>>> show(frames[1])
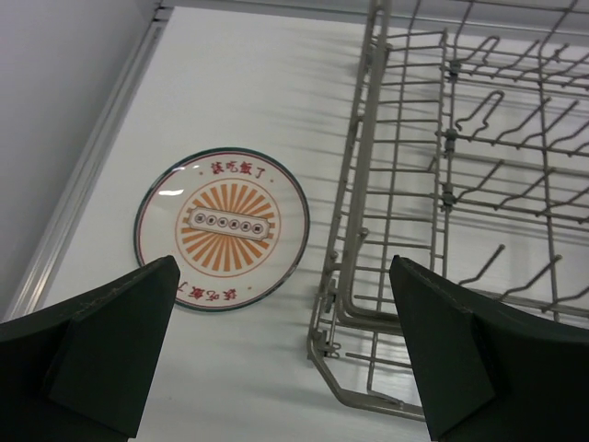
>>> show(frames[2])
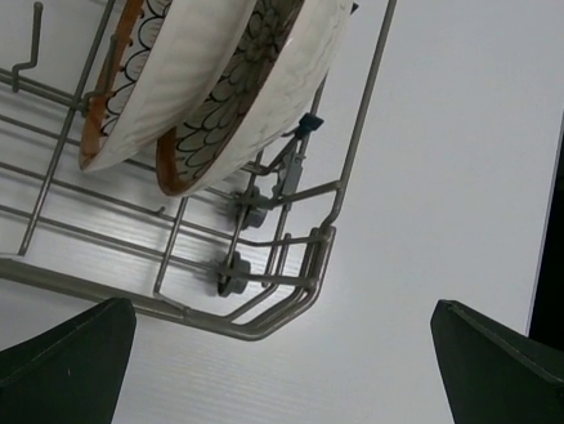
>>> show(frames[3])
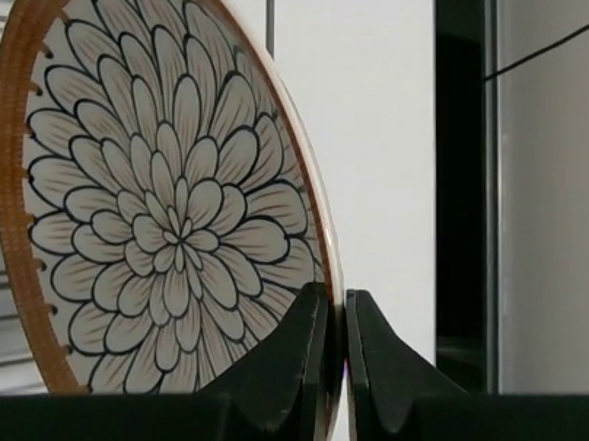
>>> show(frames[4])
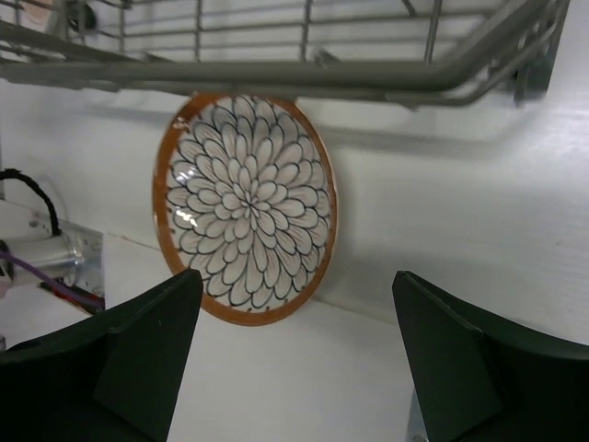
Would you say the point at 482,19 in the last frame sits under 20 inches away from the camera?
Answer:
yep
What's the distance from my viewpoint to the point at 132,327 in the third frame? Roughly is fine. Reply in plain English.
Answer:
9 inches, roughly.
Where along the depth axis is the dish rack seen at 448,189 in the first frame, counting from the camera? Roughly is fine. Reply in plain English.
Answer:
Close to 16 inches.
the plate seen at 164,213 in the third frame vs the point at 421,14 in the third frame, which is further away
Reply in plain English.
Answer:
The point at 421,14 in the third frame, by depth.
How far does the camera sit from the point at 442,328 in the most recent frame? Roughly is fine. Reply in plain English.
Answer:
Approximately 4 inches.
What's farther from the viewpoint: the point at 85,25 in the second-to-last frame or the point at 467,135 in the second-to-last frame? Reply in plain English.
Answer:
The point at 467,135 in the second-to-last frame.
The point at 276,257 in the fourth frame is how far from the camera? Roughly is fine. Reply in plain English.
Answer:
Depth: 12 inches.
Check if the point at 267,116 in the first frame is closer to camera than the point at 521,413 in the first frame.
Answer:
nope
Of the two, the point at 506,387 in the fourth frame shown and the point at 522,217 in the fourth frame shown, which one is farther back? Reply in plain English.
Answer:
the point at 522,217 in the fourth frame shown
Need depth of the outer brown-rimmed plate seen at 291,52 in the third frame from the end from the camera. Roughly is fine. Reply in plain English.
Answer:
It's 8 inches away.
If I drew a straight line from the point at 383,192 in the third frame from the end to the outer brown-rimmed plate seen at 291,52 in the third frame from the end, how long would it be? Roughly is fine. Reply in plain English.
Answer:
Somewhere around 11 inches.
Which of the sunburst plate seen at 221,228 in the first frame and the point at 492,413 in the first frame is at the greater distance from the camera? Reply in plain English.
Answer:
The sunburst plate seen at 221,228 in the first frame is the farther one.
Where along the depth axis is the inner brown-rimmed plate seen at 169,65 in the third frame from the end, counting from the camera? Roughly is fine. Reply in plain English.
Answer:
That's 8 inches.
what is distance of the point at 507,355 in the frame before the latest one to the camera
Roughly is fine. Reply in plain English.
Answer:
I'd estimate 32 inches.
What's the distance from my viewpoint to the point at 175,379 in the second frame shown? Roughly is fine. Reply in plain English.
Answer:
About 15 inches from the camera.
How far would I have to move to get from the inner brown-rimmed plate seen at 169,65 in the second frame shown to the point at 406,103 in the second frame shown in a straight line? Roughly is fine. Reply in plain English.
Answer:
Just about 13 inches.
